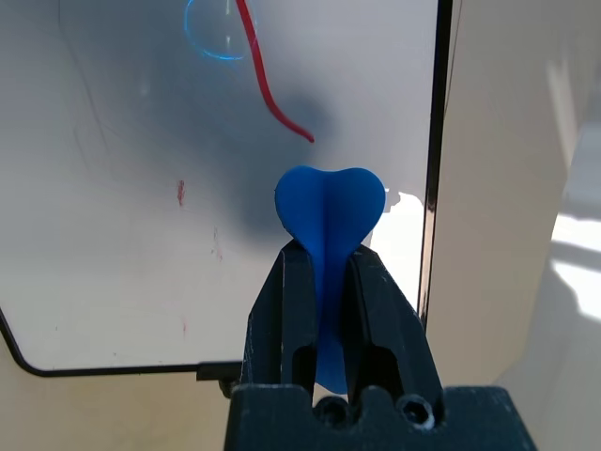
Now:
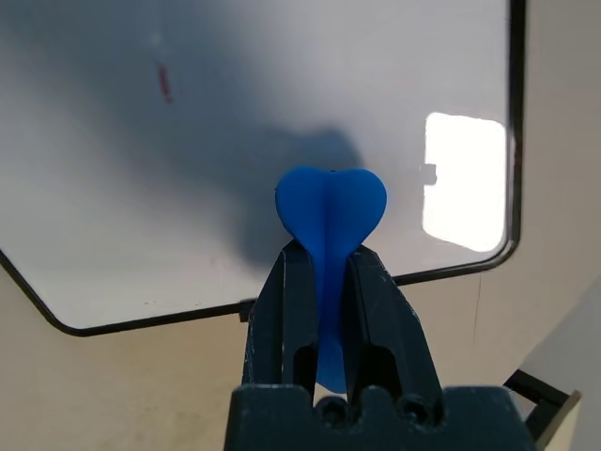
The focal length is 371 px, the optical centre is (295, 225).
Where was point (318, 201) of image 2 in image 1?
moved
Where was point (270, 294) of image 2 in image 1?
on the gripper
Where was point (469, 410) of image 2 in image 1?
on the gripper
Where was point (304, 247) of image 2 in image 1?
on the gripper
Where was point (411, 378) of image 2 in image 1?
on the gripper
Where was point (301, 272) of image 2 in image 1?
on the gripper
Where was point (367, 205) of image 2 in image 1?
on the gripper
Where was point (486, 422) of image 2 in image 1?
on the gripper
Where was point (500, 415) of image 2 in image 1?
on the gripper
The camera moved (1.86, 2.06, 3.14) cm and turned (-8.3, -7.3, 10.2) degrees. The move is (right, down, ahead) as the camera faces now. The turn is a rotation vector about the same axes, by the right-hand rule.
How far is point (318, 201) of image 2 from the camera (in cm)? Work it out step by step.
In image 1: it moved, so can't triangulate
Depth ≈ 10.7 cm
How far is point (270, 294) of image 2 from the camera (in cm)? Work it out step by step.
In image 1: it moves with the camera, so can't triangulate
Depth ≈ 9.2 cm
